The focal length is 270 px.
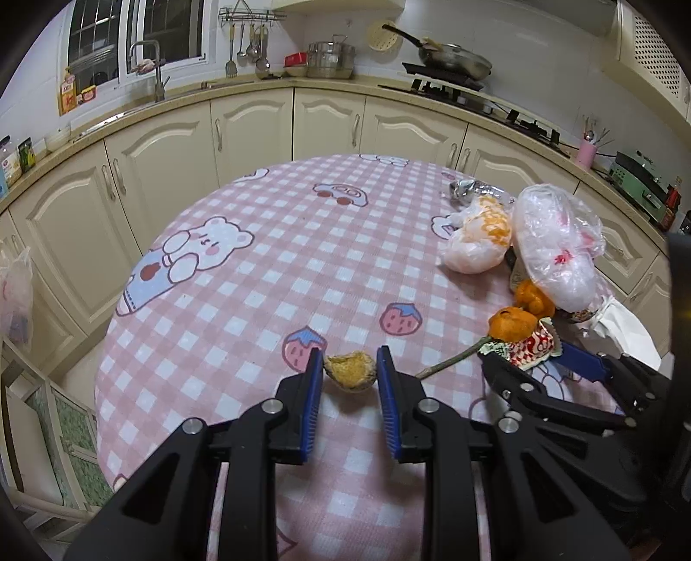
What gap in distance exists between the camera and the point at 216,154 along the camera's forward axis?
876 mm

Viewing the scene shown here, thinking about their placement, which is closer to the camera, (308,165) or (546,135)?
(308,165)

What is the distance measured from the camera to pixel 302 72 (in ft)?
3.894

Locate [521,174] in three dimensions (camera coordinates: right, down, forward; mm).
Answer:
(547, -361, 648)

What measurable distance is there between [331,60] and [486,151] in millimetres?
1021

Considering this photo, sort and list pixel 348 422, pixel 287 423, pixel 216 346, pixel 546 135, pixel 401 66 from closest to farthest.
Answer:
pixel 287 423 < pixel 348 422 < pixel 216 346 < pixel 546 135 < pixel 401 66

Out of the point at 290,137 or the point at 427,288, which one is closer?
the point at 427,288

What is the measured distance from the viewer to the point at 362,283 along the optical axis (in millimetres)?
192

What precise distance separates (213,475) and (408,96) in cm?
101.0

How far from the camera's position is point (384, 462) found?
11.0cm

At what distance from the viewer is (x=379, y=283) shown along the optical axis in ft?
0.637

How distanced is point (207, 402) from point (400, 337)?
12.1 centimetres

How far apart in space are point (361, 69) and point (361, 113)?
71.6cm

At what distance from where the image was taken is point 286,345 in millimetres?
151

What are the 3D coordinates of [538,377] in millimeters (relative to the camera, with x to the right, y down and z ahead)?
(136, 63, 146)

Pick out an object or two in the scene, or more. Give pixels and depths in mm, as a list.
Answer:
- pink checked tablecloth (277, 268): 194 mm

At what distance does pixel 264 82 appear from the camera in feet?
2.727

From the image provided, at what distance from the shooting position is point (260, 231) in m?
0.223
